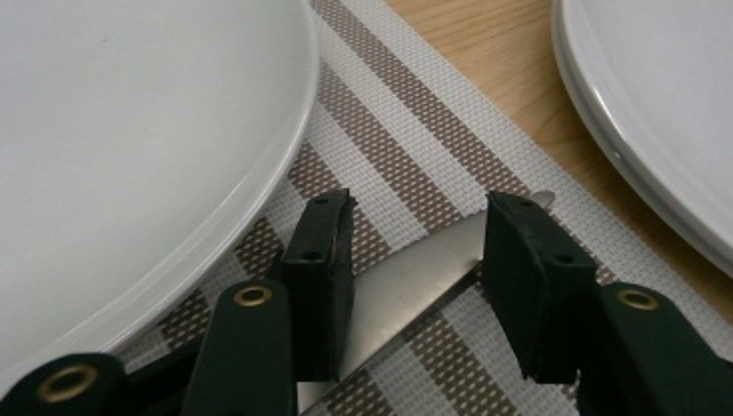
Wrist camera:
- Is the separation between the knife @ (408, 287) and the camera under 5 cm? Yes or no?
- no
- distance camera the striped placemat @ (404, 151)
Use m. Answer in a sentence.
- The distance between the lens and the striped placemat @ (404, 151) is 0.131 m.
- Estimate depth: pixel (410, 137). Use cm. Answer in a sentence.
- In this image, the depth of pixel (410, 137) is roughly 13.4 cm.
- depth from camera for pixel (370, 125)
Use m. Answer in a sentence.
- The distance between the lens and pixel (370, 125) is 0.136 m.
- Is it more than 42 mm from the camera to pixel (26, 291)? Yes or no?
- yes
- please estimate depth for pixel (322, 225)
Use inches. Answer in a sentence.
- The distance between the lens and pixel (322, 225) is 3.2 in.
